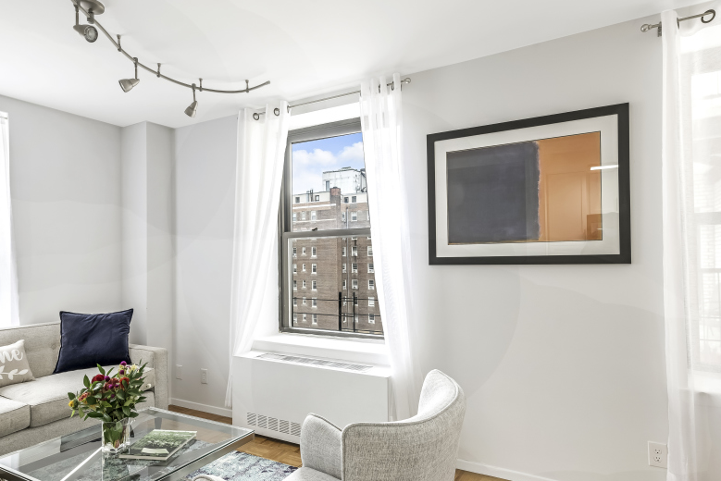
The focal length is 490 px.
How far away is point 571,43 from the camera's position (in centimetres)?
276

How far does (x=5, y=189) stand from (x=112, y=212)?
904mm

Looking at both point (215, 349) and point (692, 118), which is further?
point (215, 349)

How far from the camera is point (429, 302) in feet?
10.2

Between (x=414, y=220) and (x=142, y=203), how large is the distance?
2479 mm

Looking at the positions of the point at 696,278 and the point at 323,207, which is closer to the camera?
the point at 696,278

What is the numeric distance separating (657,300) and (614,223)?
44 cm

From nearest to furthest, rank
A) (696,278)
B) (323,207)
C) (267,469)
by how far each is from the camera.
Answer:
(696,278)
(267,469)
(323,207)

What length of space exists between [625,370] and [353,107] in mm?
2420

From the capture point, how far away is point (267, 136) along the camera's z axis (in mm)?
3756

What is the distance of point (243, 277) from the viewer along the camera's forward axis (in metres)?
3.73

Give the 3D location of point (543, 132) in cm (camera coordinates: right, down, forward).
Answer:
(101, -60, 279)

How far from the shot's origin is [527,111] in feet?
9.44

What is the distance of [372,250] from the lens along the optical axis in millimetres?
3389

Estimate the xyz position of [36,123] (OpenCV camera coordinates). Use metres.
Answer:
(-2.53, -0.91, 3.70)

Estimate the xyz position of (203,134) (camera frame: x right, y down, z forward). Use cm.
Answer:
(-139, -92, 423)

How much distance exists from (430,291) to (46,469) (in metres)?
2.21

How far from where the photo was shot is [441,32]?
8.88ft

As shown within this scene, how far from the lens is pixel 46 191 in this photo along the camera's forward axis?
375 centimetres

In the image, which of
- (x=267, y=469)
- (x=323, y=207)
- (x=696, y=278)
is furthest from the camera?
(x=323, y=207)

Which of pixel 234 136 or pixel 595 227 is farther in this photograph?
pixel 234 136

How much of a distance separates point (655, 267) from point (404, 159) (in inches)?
60.6

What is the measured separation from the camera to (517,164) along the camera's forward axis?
2.86m
